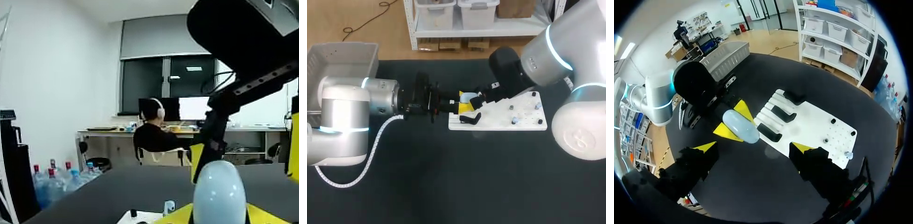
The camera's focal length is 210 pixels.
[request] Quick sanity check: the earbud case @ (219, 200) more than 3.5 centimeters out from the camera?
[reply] yep
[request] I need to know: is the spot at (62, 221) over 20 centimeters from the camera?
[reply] yep
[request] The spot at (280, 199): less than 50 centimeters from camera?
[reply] yep
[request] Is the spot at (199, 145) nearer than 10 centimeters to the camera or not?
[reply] nope
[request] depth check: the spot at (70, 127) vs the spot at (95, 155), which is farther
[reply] The spot at (95, 155).
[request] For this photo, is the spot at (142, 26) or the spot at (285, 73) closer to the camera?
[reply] The spot at (285, 73) is the nearer one.
